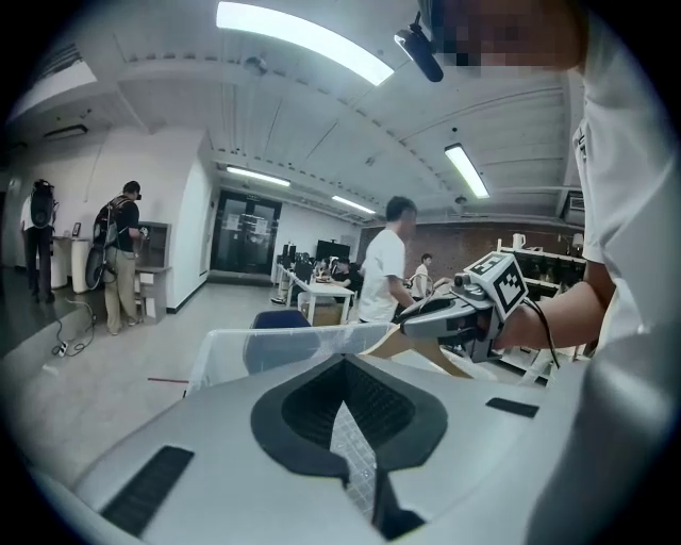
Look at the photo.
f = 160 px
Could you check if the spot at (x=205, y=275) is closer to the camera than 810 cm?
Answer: Yes
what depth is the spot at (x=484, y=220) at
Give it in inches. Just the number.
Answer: 102.5
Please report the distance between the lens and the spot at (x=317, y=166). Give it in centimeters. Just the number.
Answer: 278.0
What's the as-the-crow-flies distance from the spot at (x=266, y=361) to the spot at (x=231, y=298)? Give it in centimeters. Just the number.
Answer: 341.8
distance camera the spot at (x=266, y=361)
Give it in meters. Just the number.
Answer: 0.386
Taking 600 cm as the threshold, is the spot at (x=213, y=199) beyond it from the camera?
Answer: No
